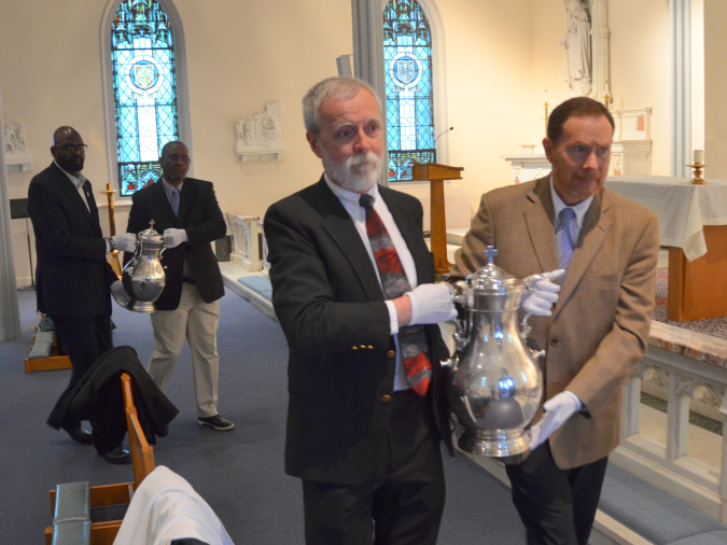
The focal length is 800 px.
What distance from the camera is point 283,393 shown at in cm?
533

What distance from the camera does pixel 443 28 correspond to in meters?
13.4

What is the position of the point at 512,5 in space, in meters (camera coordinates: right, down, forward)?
(2.53, -4.53, 13.56)

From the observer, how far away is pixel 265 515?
3.47 metres

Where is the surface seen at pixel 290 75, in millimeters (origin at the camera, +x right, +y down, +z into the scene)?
(-1139, -3057, 12421)

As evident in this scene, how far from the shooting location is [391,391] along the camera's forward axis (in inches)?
67.1

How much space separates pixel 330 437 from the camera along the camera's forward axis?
67.7 inches

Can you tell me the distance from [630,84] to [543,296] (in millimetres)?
10316

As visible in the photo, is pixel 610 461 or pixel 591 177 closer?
pixel 591 177

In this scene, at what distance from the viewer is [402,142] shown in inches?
539

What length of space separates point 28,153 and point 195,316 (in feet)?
26.4

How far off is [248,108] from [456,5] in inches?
158

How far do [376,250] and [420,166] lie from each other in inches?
170

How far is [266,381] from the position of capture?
5.63m

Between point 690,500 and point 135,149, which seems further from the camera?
point 135,149

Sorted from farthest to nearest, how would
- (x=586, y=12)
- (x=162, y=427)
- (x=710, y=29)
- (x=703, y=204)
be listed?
(x=586, y=12), (x=710, y=29), (x=703, y=204), (x=162, y=427)

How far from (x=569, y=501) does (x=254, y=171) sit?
1093 centimetres

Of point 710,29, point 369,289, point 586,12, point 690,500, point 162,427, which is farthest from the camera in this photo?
point 586,12

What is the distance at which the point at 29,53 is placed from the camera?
1124cm

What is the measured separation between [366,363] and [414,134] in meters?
12.3

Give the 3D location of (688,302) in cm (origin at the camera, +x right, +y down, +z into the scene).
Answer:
(203, 19, 497)

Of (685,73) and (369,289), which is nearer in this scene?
(369,289)

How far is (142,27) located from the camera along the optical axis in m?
12.3
